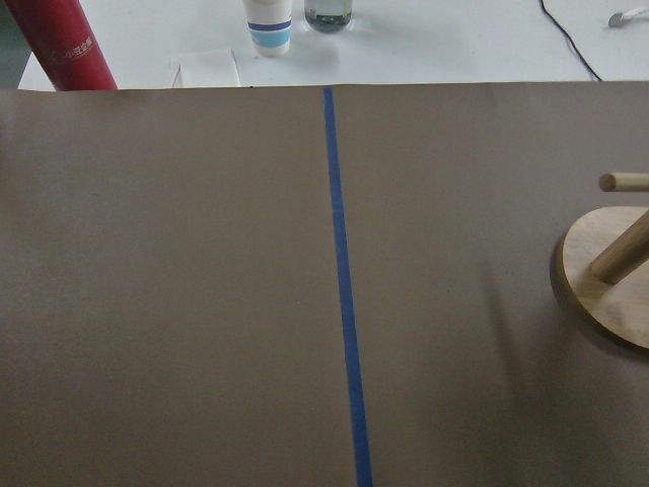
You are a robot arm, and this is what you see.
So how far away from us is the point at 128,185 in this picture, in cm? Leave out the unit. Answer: 40.5
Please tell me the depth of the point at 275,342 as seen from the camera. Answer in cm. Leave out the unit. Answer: 35.0
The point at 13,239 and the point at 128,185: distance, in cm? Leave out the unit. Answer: 9.9
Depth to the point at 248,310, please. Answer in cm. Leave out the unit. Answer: 36.0
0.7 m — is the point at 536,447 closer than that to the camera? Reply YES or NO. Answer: YES
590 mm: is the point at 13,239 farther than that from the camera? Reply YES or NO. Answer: NO
